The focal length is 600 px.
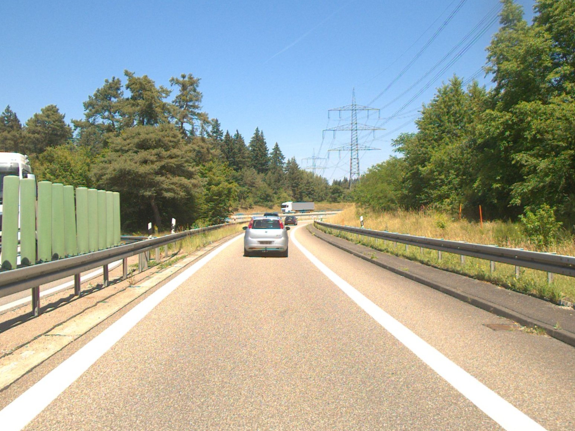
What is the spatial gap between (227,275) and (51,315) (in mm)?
6581

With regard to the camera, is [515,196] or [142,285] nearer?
[142,285]

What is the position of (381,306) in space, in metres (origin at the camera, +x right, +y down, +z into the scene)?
(1.61, 1.48, 10.31)

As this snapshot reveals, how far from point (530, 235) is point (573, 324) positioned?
41.3 feet

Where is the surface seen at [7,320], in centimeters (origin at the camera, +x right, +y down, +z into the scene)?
(-403, 144, 853)

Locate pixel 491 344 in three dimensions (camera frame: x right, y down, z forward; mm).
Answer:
(2460, 1480, 7334)

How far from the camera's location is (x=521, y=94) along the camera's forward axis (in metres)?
29.5

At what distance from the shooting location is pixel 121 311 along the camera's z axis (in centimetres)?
922

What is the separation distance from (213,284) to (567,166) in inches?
724

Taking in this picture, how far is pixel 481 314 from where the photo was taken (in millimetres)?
9607

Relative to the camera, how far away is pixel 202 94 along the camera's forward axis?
65.6m

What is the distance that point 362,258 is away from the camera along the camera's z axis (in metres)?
21.7

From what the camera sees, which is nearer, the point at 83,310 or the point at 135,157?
the point at 83,310

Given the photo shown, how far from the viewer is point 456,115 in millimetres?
44153

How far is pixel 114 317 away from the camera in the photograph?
8.77 meters

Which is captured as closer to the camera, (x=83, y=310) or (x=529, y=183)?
(x=83, y=310)

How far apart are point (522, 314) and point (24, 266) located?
23.7ft

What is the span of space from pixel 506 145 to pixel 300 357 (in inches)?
1098

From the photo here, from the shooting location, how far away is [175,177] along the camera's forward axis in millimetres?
48581

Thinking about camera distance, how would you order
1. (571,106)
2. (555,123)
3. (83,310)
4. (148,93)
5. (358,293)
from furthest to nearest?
1. (148,93)
2. (571,106)
3. (555,123)
4. (358,293)
5. (83,310)

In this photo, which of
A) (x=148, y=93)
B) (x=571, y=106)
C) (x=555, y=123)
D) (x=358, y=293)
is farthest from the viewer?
(x=148, y=93)

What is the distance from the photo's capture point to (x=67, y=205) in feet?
34.4

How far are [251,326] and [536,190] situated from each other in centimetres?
2344
